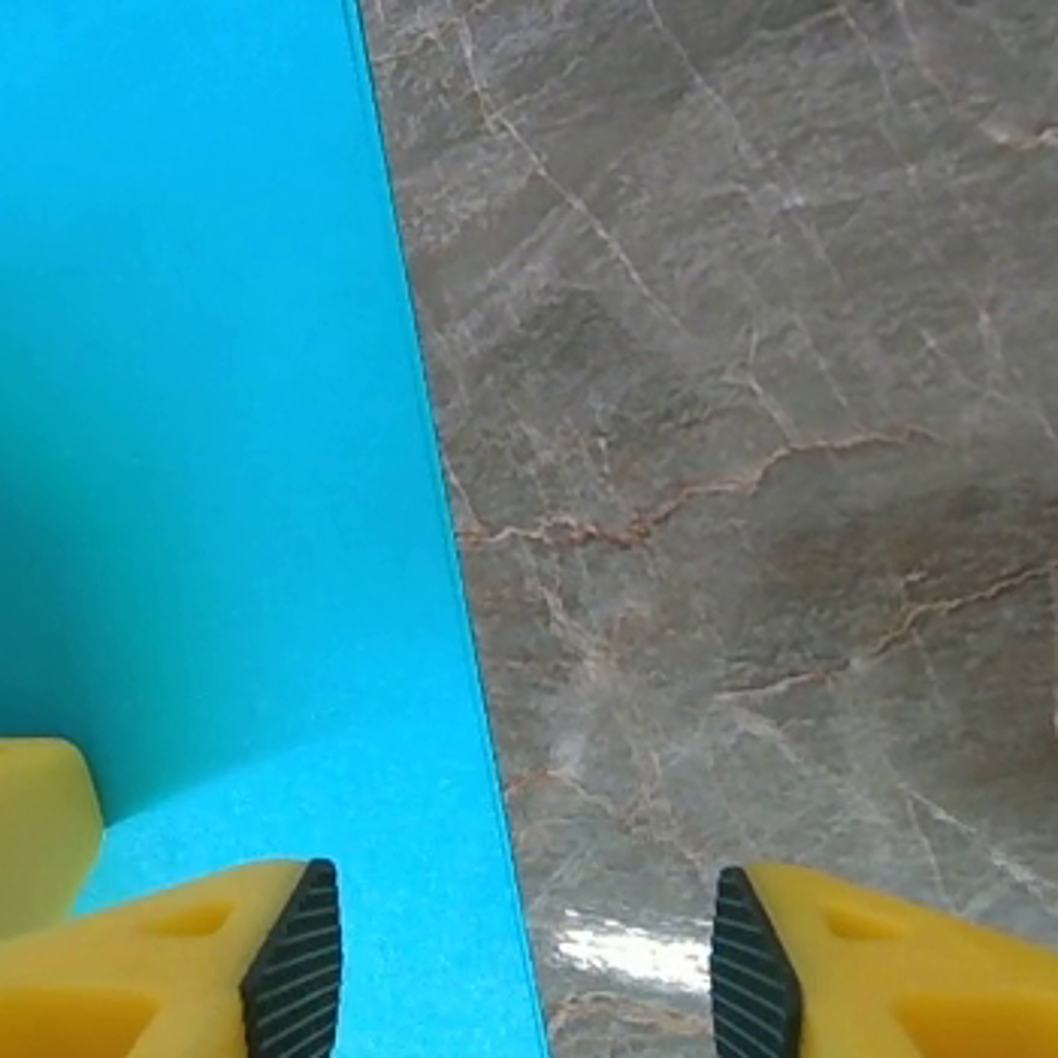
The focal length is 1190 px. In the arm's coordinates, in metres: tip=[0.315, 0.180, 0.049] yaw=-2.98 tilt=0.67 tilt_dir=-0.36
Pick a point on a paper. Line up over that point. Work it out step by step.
Paper: pixel (71, 113)
Where the gripper would land: (711, 774)
Gap right in the picture ≈ -0.081 m
Gap up in the picture ≈ 0.071 m
Picture right, in the arm's axes = (cos(yaw), sin(yaw)) = (cos(-2.98), sin(-2.98)) = (-0.987, -0.161)
Picture up, in the arm's axes = (-sin(yaw), cos(yaw)) = (0.161, -0.987)
Move = gap right · picture right + gap up · picture up = -0.081 · (-0.987, -0.161) + 0.071 · (0.161, -0.987) = (0.091, -0.057) m
Goal = tip + move = (0.315, 0.180) + (0.091, -0.057) = (0.406, 0.123) m
Distance to move = √(0.091² + (-0.057)²) = 0.107 m
Lined up before the move (within 0.02 m)? 0.107 ≥ 0.02, so no
